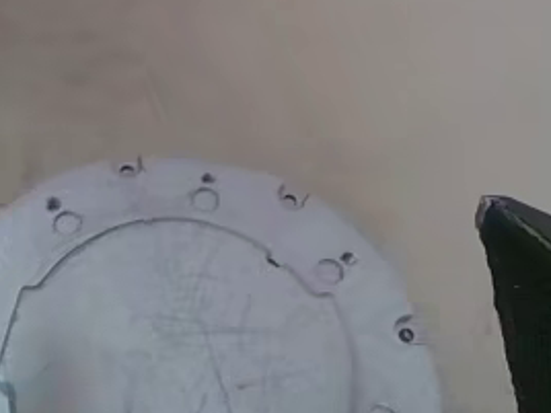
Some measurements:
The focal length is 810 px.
what is distance of the spot at (352, 270) to the camera
1: 15.7 cm 2: 6.7 cm 3: 10.3 cm
-> 1
What is the distance between the camera and the spot at (147, 196)?
1: 50.2 cm 2: 15.8 cm 3: 28.1 cm
-> 2
From the camera's point of view, how much farther is the spot at (190, 181) than the spot at (114, 358)?
1: 3.9 cm 2: 2.6 cm
-> 2
Who is nearer to the camera, the spot at (157, 190) or the spot at (70, 99)?
1: the spot at (157, 190) 2: the spot at (70, 99)
-> 1
How far does the spot at (140, 81) lie from the point of view of this shot?
1: 11.5 cm 2: 23.3 cm 3: 5.7 cm
-> 2
How far is the spot at (114, 358) away from the spot at (147, 196)?
1: 2.1 cm 2: 3.5 cm
-> 2
how far apart the spot at (190, 181) and the spot at (157, 190)
-> 0.7 cm
